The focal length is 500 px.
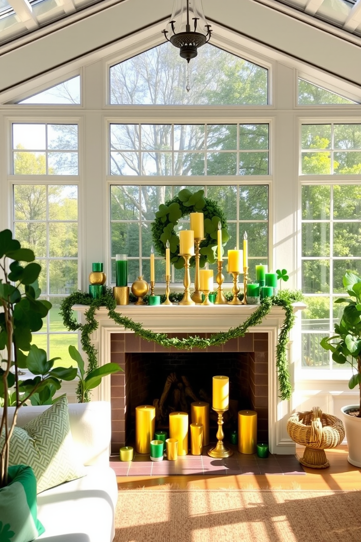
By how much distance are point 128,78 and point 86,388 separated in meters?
2.74

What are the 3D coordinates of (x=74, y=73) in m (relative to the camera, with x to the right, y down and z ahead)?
(-0.94, -1.76, 4.48)

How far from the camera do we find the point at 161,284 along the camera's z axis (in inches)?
181

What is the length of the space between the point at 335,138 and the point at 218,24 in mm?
1431

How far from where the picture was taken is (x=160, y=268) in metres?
4.60

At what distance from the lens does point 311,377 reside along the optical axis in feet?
15.0

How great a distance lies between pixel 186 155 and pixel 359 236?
1.75 m

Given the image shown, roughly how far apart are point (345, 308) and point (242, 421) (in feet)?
4.13

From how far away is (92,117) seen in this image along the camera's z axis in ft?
14.6

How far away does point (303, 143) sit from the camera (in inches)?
180

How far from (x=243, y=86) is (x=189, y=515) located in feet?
11.5

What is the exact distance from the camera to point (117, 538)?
2.90m

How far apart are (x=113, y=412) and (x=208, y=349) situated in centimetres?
95

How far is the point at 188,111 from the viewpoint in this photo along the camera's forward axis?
4.47 m

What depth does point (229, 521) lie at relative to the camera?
310 cm

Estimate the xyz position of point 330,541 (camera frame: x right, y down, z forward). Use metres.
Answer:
(0.86, 1.54, 2.88)

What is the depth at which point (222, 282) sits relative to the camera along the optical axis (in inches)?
177

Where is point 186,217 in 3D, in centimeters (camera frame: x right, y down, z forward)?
(6, -48, 457)
